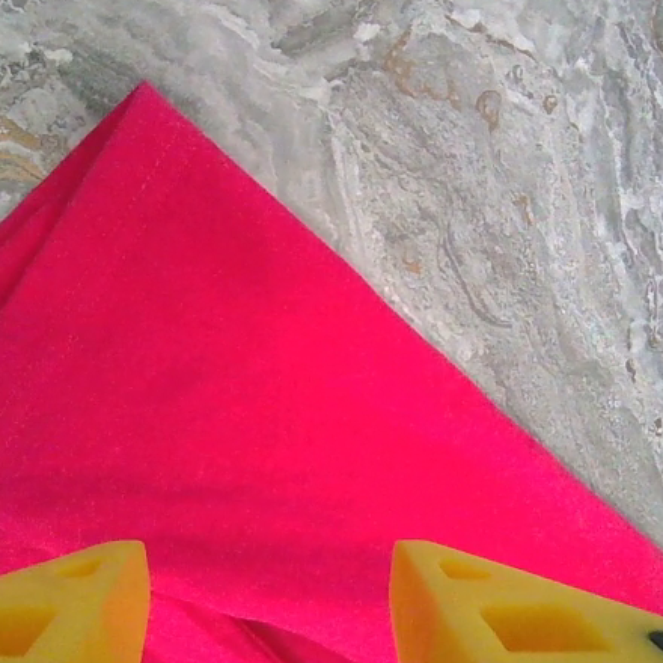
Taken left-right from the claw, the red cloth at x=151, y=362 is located 3.5 cm left.
